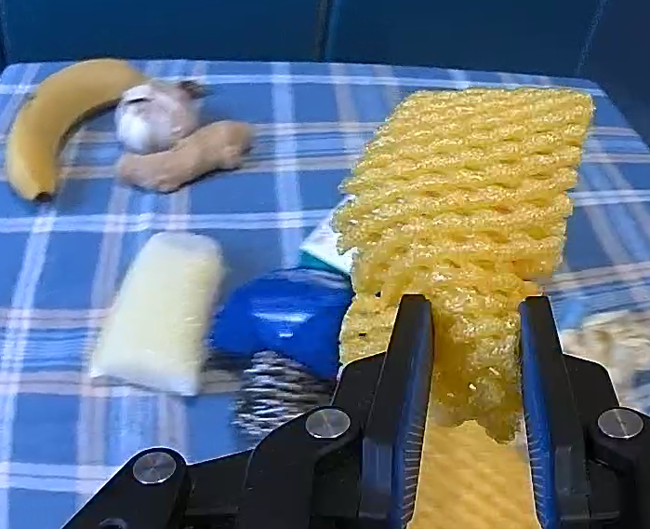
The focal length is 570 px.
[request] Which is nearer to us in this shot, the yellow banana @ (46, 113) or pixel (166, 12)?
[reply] the yellow banana @ (46, 113)
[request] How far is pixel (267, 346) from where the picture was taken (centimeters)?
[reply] The camera is 23.4cm from pixel (267, 346).
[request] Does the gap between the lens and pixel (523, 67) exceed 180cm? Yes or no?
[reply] No
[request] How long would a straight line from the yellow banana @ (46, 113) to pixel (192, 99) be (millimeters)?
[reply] About 103mm, straight-line.
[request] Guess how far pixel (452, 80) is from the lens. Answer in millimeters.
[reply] It's about 464mm away.
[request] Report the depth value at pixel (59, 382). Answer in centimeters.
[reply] Around 25.3cm.
